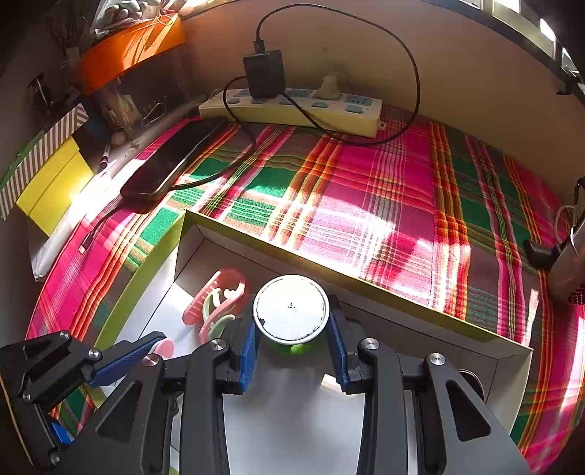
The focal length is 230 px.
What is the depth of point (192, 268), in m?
0.150
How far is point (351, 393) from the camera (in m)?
0.066
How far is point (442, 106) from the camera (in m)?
0.232
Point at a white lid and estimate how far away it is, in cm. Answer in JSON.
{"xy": [291, 306], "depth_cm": 9.8}
